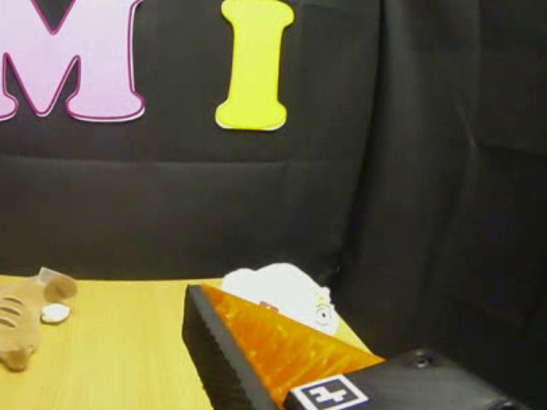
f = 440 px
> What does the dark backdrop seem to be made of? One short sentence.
It seems to be made of black fabric.
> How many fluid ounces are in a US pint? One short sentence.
There are 16 fluid ounces in a US pint.
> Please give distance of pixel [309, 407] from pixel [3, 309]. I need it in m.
0.55 m.
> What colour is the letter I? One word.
Yellow
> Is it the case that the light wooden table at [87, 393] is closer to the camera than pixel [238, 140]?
Yes.
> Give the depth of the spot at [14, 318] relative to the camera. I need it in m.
0.49 m.
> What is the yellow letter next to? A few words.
A pink letter M
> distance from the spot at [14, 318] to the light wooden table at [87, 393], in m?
0.15 m.
